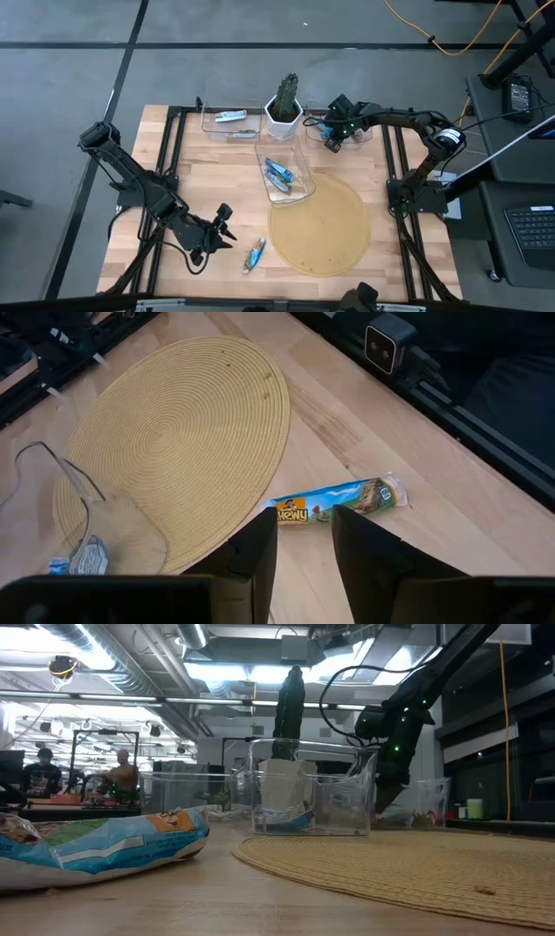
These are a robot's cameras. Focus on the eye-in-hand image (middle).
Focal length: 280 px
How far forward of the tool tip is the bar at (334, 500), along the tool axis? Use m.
approximately 0.136 metres
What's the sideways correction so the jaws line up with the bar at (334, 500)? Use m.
right 0.039 metres
